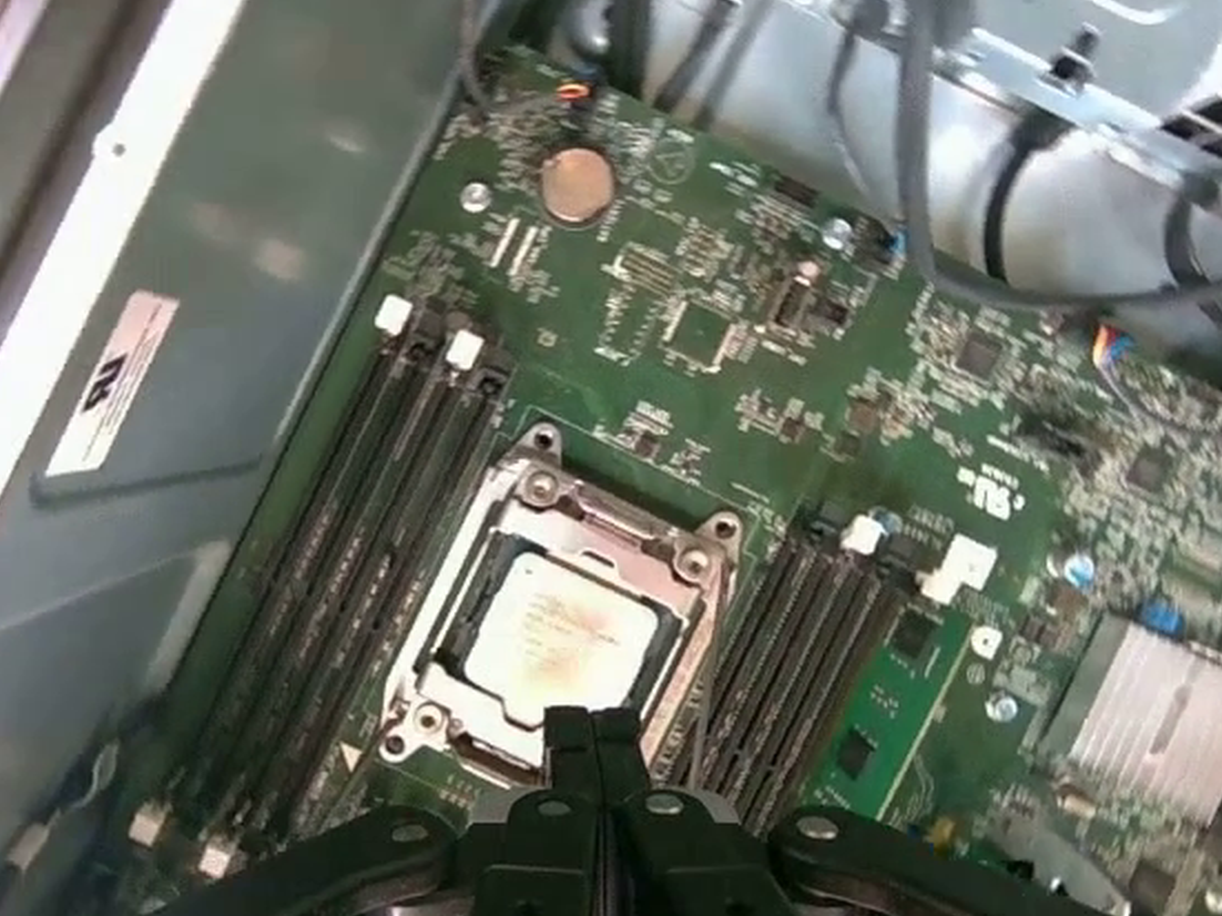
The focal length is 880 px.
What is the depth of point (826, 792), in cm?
23.0
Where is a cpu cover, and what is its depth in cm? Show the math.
Pixel: (622, 511)
Edges: (494, 778), (626, 499)
Apparent span = sqrt((626 - 494)^2 + (778 - 499)^2) = 309 px
Physical span ≈ 8.3 cm
Depth = focal length * physical span / apparent span = 880 * 8.3 / 309 = 23.6 cm
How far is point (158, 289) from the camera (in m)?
0.133
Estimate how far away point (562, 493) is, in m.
0.238
